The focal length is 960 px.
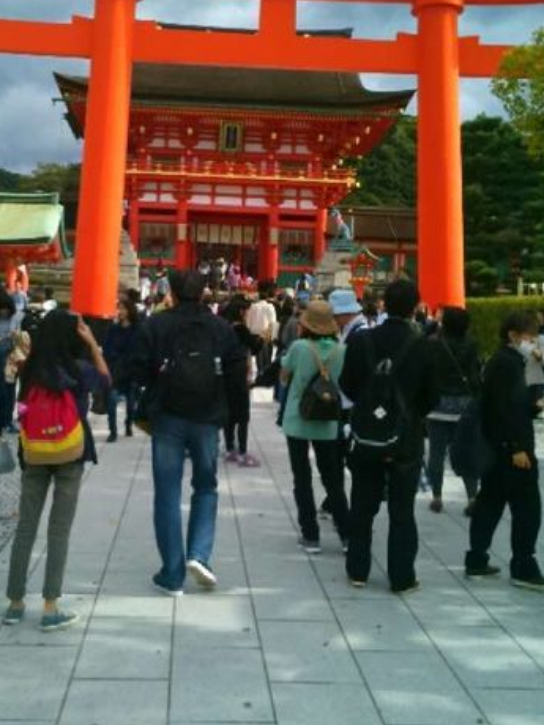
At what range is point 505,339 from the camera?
559 centimetres

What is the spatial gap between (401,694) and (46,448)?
6.01 feet

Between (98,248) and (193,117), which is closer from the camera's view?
(98,248)

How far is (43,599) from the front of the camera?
4644 mm

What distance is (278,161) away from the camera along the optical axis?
30.3 meters

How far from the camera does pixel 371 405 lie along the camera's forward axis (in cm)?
507

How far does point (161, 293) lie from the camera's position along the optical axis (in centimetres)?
2047

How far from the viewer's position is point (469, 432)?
589 centimetres

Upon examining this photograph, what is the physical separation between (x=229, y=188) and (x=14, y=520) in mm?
24547

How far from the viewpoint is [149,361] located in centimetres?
485

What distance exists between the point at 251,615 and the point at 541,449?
690 centimetres

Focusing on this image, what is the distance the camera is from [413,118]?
161ft

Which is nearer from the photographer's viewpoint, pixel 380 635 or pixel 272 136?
pixel 380 635

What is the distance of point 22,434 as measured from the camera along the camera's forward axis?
4.37 metres

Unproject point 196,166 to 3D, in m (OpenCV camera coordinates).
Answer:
(-2.38, -6.18, 29.91)

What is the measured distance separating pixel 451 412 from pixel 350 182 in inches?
930

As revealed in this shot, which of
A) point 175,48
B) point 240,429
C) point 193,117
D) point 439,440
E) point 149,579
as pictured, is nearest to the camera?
point 149,579

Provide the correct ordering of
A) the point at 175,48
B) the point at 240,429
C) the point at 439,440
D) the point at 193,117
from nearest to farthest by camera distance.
the point at 439,440, the point at 240,429, the point at 175,48, the point at 193,117

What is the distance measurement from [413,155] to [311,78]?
678 inches

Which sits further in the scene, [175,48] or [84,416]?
[175,48]

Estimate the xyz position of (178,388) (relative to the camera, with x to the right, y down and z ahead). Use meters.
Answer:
(-0.46, 0.13, 4.81)

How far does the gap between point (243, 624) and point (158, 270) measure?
2577 centimetres

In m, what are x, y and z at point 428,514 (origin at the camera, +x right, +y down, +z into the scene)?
(1.16, 1.13, 7.31)
